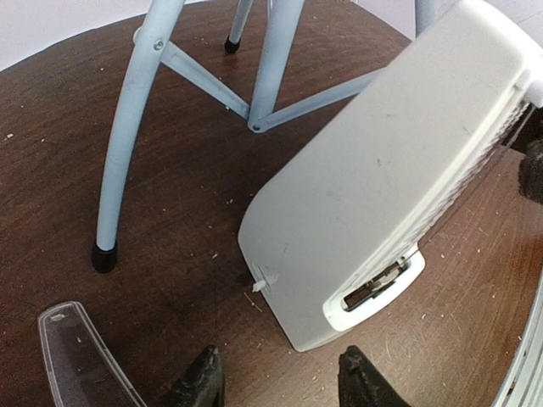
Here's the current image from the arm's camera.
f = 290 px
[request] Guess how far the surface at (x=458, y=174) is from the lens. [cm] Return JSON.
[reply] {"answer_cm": 7.1}
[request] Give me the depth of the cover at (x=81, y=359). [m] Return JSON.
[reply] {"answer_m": 0.147}
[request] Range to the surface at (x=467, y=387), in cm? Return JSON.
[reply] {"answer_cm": 19.1}
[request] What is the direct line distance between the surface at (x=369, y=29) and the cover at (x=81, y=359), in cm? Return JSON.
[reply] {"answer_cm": 67.4}
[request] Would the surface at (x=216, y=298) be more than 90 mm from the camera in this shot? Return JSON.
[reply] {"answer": true}
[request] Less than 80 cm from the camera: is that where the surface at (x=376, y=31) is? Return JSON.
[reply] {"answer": true}
